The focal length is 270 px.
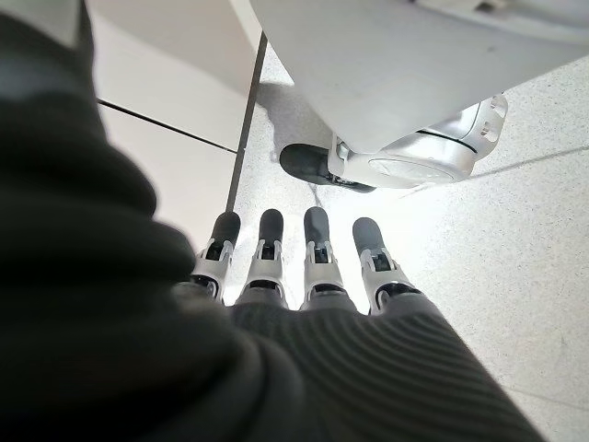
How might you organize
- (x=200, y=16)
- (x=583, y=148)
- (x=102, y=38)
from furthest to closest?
(x=583, y=148) → (x=200, y=16) → (x=102, y=38)

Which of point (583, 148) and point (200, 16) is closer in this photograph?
point (200, 16)

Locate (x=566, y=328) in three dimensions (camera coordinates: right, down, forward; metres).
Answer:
(0.478, 0.171, 0.432)

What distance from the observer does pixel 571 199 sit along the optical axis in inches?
16.47

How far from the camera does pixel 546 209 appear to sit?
1.398ft

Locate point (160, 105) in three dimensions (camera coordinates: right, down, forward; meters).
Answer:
(-0.102, -0.109, 0.254)

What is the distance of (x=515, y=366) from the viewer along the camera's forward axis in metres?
0.452

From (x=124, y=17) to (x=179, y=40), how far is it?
69mm

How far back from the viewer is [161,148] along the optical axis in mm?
271

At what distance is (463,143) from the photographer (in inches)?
7.45

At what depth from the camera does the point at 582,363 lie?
43.1 centimetres

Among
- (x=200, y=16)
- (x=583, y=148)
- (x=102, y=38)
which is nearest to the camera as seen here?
(x=102, y=38)

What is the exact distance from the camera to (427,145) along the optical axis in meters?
0.188

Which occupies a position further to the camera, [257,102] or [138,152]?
[257,102]

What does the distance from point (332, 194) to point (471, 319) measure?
0.313 m

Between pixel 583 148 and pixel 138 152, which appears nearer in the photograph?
pixel 138 152

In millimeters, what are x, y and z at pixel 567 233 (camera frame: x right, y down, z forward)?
(465, 16, 423)

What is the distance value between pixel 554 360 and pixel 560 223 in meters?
0.227

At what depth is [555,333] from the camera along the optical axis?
1.429 ft

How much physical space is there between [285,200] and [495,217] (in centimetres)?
34.4

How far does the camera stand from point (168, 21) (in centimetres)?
23.8

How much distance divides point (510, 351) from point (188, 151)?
59.1 centimetres

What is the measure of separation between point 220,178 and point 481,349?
518mm
